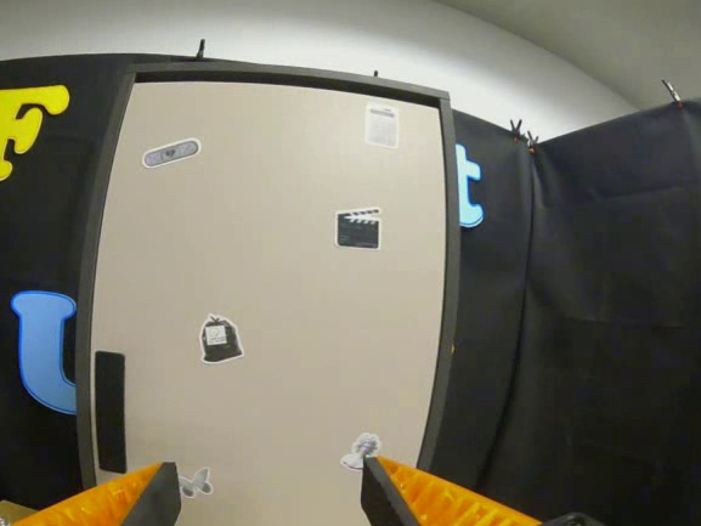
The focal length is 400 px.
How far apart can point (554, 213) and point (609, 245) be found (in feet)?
0.836

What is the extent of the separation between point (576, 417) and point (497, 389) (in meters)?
0.294

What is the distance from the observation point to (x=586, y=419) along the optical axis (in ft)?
2.862

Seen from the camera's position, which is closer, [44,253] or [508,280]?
[44,253]

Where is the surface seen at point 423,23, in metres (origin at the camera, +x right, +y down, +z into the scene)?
(0.356, -1.119, 1.336)

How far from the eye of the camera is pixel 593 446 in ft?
2.669

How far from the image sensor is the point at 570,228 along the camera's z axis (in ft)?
3.622

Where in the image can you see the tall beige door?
(269, 329)

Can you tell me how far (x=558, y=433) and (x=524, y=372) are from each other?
0.255m

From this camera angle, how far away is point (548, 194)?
120.7cm

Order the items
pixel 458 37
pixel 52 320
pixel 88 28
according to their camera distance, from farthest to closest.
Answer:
pixel 458 37 > pixel 88 28 > pixel 52 320

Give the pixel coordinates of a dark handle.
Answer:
[109,411]

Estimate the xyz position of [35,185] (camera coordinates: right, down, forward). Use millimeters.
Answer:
(-734, -240, 721)

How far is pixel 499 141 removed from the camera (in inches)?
49.65

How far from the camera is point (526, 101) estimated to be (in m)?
1.442

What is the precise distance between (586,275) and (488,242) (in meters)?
0.328

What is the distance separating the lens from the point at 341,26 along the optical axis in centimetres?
120.1

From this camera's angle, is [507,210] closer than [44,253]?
No

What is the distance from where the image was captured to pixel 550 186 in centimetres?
120.1
